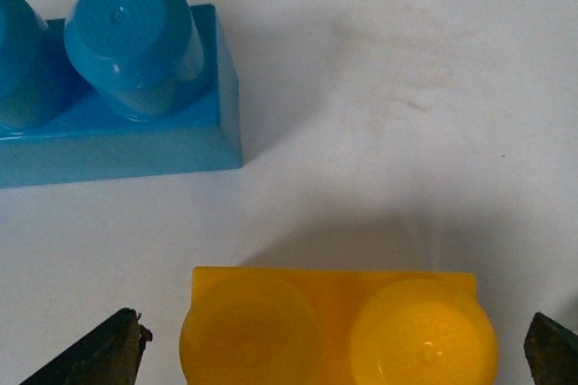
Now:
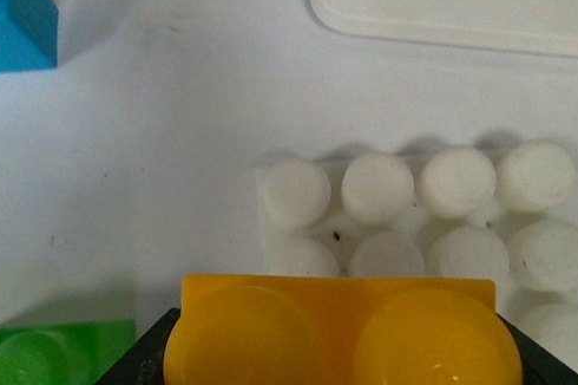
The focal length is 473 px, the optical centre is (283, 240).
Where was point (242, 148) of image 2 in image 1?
[534, 300]
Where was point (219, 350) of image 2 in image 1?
moved
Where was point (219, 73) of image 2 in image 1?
[489, 178]
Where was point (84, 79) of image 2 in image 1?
[285, 186]
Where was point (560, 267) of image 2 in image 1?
out of view
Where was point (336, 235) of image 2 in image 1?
out of view
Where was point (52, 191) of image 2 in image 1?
hidden
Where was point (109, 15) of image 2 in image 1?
[314, 84]
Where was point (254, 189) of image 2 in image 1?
hidden
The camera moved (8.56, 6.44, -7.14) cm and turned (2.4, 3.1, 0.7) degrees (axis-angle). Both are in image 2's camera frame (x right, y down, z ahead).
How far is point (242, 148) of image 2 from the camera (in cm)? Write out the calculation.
Match in image 1: (534, 300)
Lens distortion: small
Corrected for the turn = (534, 300) rotated by (-2.4, -3.1, -0.7) degrees = (504, 316)
Disparity in x = 504 - 242 = 262 px
Pixels from centre = 504 - 283 = 221 px
Depth = (focal length * move right - pixels from centre * move ahead) / disparity = (473 * 8.56 - 221 * (-7.14)) / 262 = (4048.88 - (-1577.94)) / 262 = 5626.82 / 262 = 21.5 cm
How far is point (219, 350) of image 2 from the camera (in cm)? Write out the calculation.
Match in image 1: it moved, so can't triangulate
Estimated depth ≈ 7.7 cm
